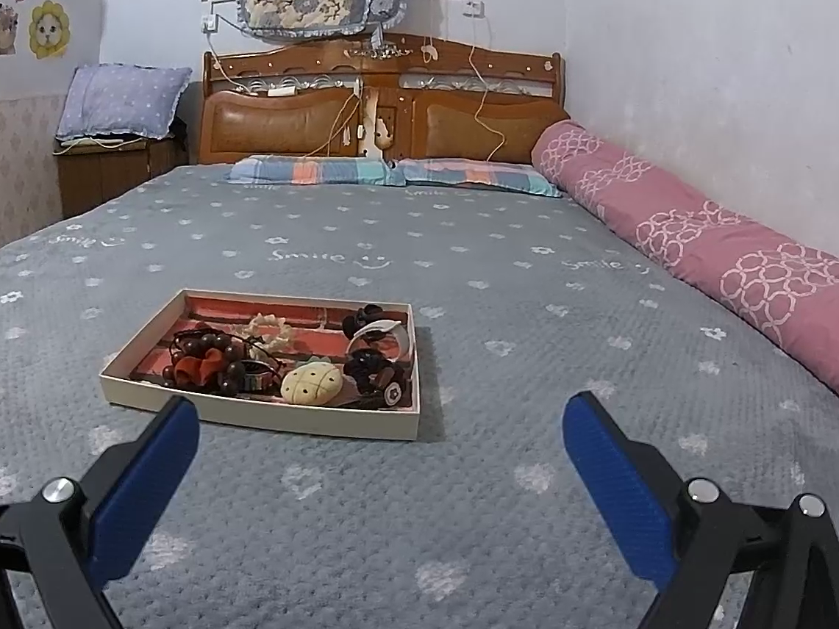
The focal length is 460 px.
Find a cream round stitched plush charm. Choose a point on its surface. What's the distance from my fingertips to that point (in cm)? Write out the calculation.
Where the fingertips would meet: pixel (383, 388), depth ≈ 12.9 cm
Cream round stitched plush charm: pixel (313, 383), depth ≈ 42.1 cm
Forward = object depth - fingertip depth = 42.1 - 12.9 = 29.2 cm
Right of the fingertips ≈ -6.5 cm
Down from the fingertips ≈ 7.8 cm
Total distance = √(forward² + right² + down²) = √(29.2² + (-6.5)² + 7.8²) = 30.9 cm
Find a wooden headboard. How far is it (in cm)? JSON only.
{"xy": [301, 98], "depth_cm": 202.1}
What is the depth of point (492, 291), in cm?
75.1
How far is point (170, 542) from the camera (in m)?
0.263
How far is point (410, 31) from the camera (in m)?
2.007
